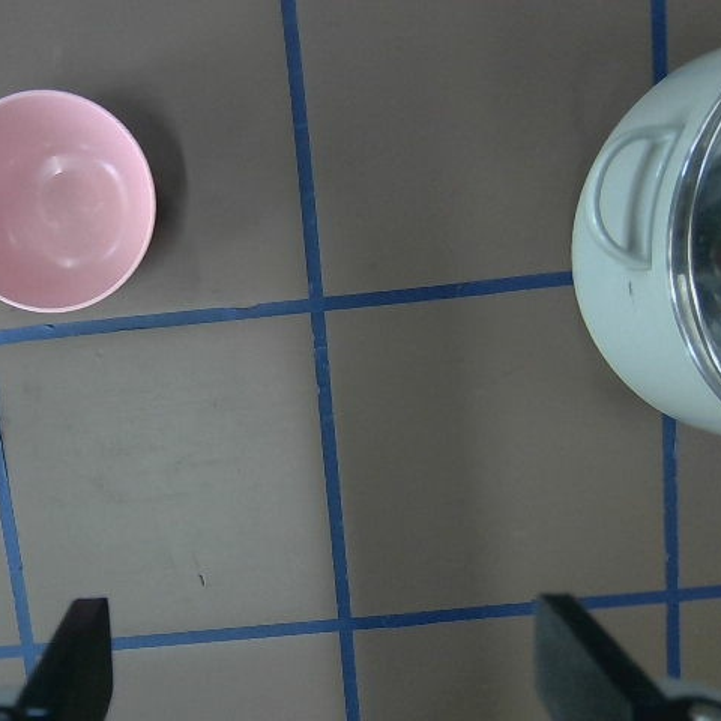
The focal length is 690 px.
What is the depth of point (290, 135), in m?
0.472
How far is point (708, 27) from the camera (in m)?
0.454
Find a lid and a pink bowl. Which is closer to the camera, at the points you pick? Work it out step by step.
Lid: pixel (705, 224), depth ≈ 36.3 cm
Pink bowl: pixel (47, 199), depth ≈ 47.4 cm
Compare the depths: 36.3 < 47.4
Closer: lid
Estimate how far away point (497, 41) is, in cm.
46.0
